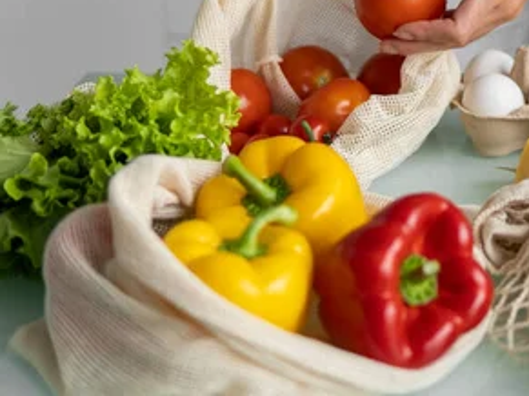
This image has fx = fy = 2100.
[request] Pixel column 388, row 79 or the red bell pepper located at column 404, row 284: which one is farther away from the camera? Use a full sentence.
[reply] Looking at pixel column 388, row 79 and the red bell pepper located at column 404, row 284, the one further back is pixel column 388, row 79.
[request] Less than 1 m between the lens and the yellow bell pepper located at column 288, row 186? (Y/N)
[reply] N
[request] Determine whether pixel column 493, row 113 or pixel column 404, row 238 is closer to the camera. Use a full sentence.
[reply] For pixel column 493, row 113 versus pixel column 404, row 238, closer to the camera is pixel column 404, row 238.
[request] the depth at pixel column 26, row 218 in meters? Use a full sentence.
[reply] From the look of it, pixel column 26, row 218 is 1.36 m from the camera.
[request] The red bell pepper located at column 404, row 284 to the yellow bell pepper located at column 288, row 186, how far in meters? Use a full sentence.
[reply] The real-world distance between the red bell pepper located at column 404, row 284 and the yellow bell pepper located at column 288, row 186 is approximately 0.12 m.
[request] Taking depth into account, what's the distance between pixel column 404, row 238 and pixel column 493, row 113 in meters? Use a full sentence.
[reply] The estimated distance from pixel column 493, row 113 to pixel column 404, row 238 is 0.31 m.
